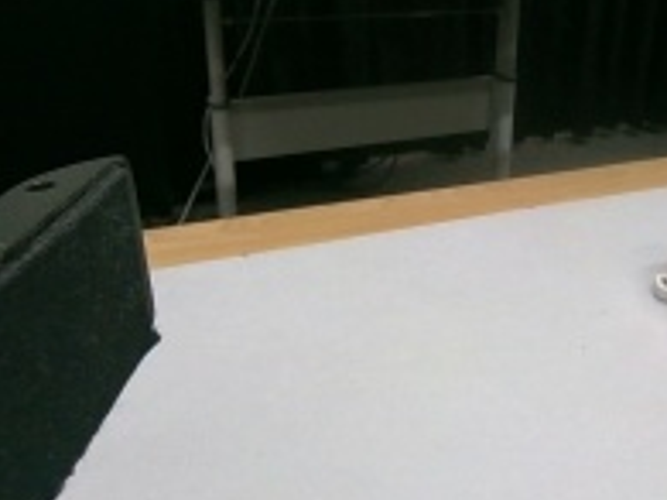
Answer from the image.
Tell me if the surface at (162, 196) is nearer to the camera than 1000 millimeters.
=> no
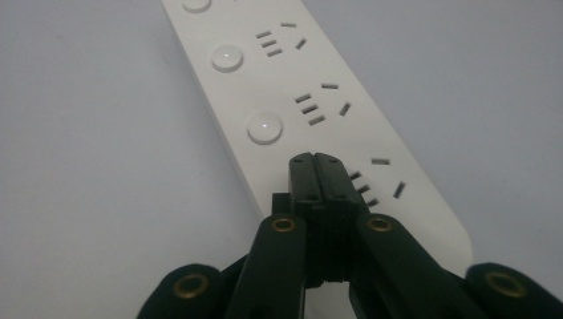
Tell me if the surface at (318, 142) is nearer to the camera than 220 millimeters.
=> yes
